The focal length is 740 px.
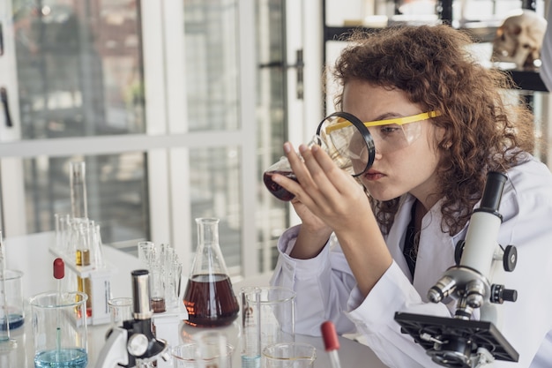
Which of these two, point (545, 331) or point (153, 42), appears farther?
point (153, 42)

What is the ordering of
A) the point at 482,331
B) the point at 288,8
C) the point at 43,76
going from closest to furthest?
the point at 482,331 < the point at 43,76 < the point at 288,8

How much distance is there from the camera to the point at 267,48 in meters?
3.88

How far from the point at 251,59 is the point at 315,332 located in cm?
231

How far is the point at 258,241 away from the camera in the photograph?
401 cm

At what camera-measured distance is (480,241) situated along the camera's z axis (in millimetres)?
837

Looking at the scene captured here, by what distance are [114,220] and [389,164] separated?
7.87 feet

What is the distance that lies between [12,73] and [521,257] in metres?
2.53

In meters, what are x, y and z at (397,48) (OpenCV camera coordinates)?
(0.22, -0.25, 1.37)

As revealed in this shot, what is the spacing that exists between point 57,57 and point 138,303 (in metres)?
2.56

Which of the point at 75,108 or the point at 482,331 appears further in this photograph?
the point at 75,108

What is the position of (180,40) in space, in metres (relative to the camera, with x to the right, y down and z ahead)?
(-0.45, -0.67, 3.49)

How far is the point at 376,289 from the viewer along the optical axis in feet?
3.78

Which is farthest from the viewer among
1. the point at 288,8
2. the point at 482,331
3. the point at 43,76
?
the point at 288,8

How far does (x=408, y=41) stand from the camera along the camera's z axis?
1.38 metres

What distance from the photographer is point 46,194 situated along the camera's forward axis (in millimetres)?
3311

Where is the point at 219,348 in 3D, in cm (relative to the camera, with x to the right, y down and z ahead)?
(-8, 23, 102)

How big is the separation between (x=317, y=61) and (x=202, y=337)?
3.05 metres

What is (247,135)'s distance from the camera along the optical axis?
362cm

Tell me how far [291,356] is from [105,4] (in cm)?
255

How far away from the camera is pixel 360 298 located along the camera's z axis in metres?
1.18

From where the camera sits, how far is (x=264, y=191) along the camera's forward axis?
4.00 m

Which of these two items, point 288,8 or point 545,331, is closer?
point 545,331
